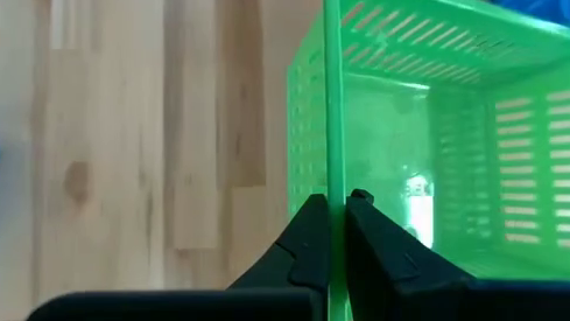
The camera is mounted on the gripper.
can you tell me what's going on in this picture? a black gripper is at the edge of a green plastic basket with slotted sides on a light wooden surface.
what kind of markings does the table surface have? wood grain with a dark knot
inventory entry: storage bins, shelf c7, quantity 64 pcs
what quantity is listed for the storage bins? 64 pcs
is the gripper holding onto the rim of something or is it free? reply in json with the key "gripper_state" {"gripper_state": "holding a rim"}
What depth would a depth sensor at the camera report for point x=160, y=118? Roughly is fine. 33 centimeters.
